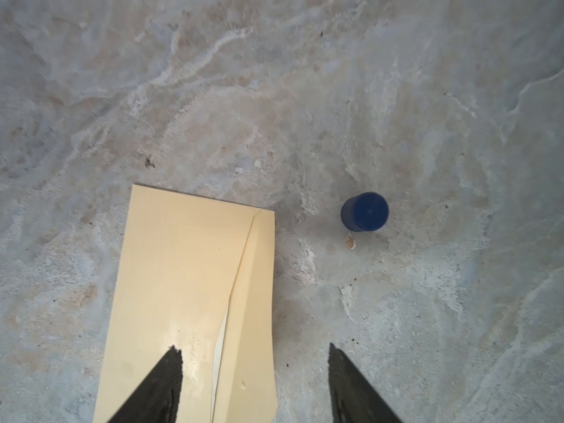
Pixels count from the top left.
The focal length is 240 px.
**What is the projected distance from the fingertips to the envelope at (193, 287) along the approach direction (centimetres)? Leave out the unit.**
9.2

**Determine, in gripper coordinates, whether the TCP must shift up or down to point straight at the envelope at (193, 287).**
down

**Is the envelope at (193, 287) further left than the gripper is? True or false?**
true

